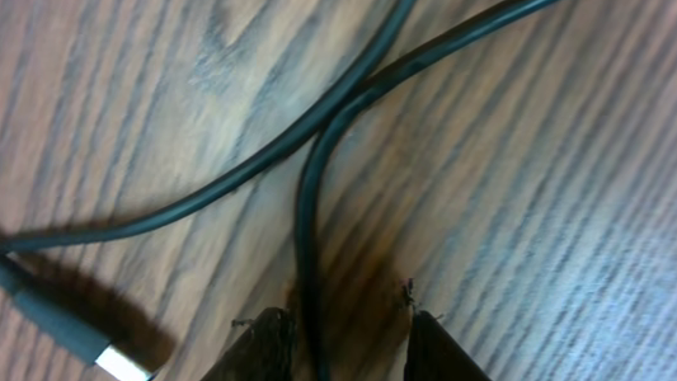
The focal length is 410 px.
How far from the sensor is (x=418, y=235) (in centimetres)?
9.8

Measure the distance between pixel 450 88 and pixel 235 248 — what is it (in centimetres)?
6.4

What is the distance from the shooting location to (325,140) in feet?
0.313

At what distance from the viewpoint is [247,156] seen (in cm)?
10.0

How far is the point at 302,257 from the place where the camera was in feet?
0.334

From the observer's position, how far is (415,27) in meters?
0.090

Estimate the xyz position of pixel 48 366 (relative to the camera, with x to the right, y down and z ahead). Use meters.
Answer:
(-0.080, 0.049, 0.118)

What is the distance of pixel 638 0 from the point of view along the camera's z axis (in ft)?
0.272

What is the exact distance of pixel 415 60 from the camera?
89 millimetres

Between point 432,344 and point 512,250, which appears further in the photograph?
point 512,250

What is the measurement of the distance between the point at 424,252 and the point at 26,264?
0.105m

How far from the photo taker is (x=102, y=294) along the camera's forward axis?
0.366ft

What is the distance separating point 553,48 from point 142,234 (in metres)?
0.107

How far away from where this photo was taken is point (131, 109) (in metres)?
0.101

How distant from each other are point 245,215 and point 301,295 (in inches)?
0.96

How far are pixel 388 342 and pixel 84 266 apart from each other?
0.268 feet

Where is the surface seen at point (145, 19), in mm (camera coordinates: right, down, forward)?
(-45, -40, 97)

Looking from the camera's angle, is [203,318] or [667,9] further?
[203,318]

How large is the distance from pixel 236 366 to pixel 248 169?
0.153 ft

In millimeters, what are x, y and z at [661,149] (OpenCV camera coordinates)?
(72, -9, 88)
